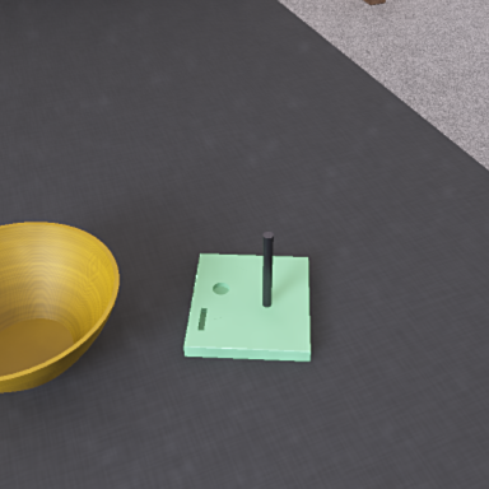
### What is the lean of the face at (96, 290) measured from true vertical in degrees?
33

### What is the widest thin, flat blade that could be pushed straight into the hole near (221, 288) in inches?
0.5

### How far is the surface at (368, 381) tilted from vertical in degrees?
90

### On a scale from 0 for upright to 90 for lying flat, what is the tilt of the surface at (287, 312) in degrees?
90

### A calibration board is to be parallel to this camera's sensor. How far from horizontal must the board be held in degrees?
49

